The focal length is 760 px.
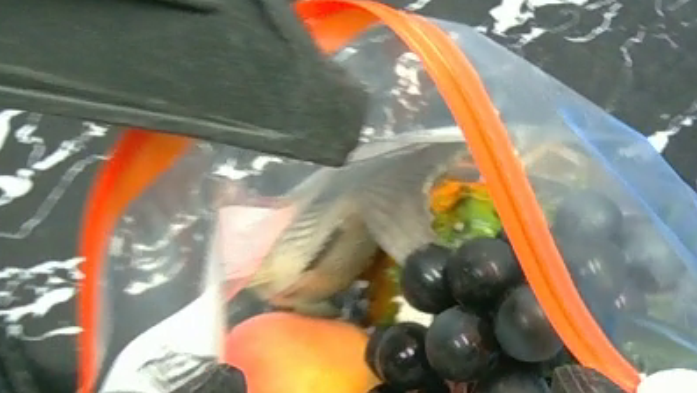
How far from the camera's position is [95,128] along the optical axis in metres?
0.498

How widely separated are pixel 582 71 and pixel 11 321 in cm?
35.2

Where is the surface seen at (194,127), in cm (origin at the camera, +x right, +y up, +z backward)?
(-2.8, 1.2, -14.6)

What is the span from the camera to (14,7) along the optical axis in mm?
139

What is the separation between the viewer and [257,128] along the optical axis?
0.486ft

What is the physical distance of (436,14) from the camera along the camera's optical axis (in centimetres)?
48.1

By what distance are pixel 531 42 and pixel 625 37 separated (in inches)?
2.16

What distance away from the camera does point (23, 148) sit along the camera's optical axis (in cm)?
50.3

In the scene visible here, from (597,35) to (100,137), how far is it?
30.5 centimetres

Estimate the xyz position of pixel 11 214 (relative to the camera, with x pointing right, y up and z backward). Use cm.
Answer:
(-19.9, -1.3, -47.9)

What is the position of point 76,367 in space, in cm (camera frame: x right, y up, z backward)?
(-14.7, -9.4, -42.3)

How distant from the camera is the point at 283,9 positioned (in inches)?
5.62

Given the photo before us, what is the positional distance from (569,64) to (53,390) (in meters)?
0.338

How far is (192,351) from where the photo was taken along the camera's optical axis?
0.175 metres

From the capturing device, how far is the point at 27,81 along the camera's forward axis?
0.139 metres

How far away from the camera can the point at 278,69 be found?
0.146 m
